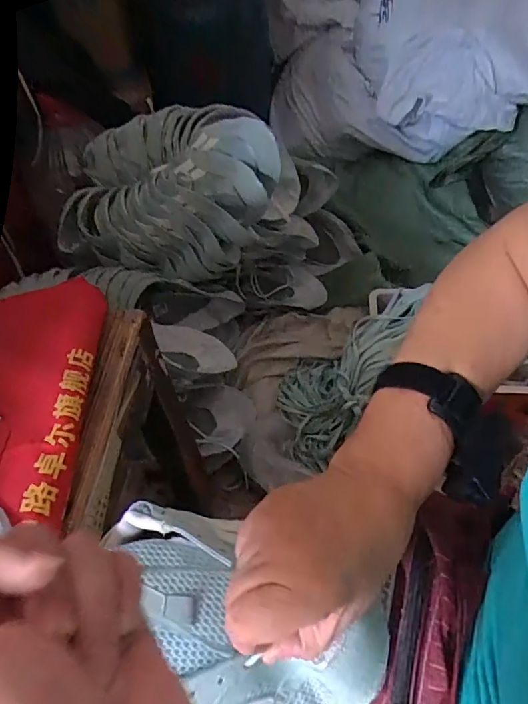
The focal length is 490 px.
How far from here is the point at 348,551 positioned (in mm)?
263

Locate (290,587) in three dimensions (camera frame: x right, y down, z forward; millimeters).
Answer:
(14, 121, 252)

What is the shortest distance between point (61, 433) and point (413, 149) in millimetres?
1062

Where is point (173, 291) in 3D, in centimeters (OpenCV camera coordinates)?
(-15.8, -10.6, 85.3)

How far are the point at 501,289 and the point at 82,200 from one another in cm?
78.1

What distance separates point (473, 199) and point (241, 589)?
1.17 m

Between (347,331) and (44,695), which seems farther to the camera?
(347,331)

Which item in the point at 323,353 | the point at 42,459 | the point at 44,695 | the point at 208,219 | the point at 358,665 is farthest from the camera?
the point at 323,353

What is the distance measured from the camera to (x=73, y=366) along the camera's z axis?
414mm

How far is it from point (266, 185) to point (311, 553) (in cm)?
60.1

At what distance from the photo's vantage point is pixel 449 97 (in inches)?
39.51

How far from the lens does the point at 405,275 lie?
3.677 ft

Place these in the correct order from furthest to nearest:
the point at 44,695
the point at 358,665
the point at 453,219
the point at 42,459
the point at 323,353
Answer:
the point at 453,219, the point at 323,353, the point at 42,459, the point at 358,665, the point at 44,695

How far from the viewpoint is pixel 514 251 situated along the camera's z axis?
0.33m

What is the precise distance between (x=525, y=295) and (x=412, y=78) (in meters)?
0.88

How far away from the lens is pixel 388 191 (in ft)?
3.87

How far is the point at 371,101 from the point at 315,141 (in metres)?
0.16

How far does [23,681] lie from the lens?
5.74 inches

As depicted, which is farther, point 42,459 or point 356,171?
point 356,171

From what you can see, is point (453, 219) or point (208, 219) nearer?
point (208, 219)

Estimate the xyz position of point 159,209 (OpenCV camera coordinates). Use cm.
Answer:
(-17.1, -23.1, 79.7)

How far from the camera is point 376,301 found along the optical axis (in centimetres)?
90.8

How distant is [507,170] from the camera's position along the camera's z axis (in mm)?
1132
